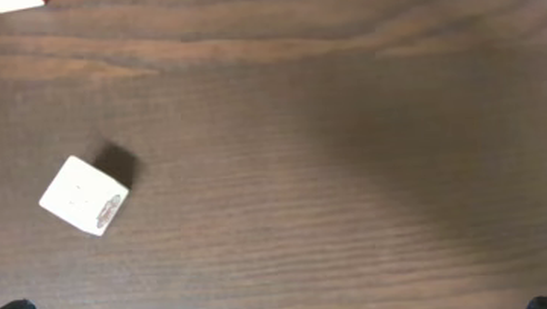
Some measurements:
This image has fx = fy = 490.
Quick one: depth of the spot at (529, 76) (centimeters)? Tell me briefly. The spot at (529, 76) appears at a camera distance of 31.2 cm.
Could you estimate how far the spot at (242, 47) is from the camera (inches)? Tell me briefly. The range from the camera to the spot at (242, 47) is 12.4 in.
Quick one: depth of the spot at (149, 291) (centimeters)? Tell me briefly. In this image, the depth of the spot at (149, 291) is roughly 27.4 cm.
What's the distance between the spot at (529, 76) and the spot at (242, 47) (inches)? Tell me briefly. Between the spot at (529, 76) and the spot at (242, 47), the distance is 7.2 in.
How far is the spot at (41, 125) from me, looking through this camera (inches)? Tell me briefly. In camera coordinates, the spot at (41, 125) has a depth of 11.7 in.
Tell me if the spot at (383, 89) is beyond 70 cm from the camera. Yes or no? No.
